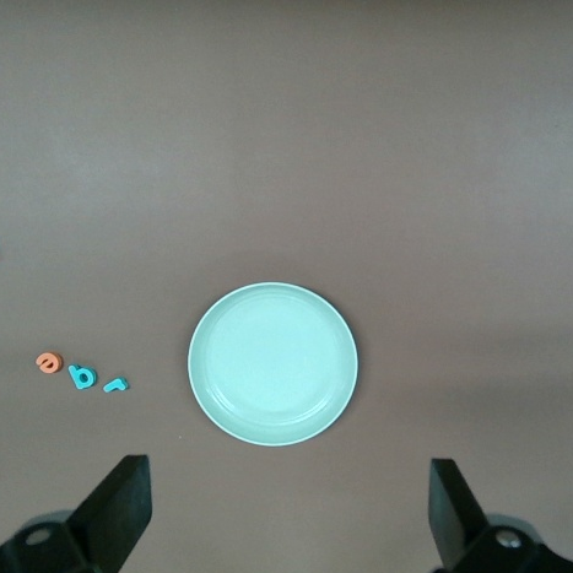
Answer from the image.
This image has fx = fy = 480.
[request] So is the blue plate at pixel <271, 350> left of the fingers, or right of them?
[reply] Left.
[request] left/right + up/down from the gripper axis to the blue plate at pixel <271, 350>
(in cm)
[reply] 5.0cm to the left and 5.2cm down.
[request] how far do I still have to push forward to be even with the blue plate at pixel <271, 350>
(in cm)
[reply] 40.6cm.
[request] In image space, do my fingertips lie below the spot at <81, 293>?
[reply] Yes.
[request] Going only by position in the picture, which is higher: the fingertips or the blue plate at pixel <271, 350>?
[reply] The blue plate at pixel <271, 350>.
